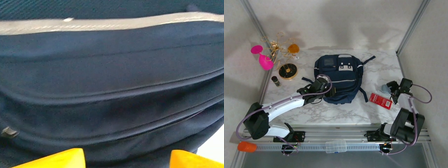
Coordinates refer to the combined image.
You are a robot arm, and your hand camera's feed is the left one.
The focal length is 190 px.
> Looking at this photo, what's the depth of the backpack @ (107,81) in inches? Format: JSON
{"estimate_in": 5.3}
> Is the backpack @ (107,81) rightward of where the gripper currently is? Format: JSON
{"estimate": false}
> How big a vertical shift, in the gripper frame, aims the gripper at the backpack @ (107,81) in inches? Format: JSON Count up as positive.
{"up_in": 0.7}
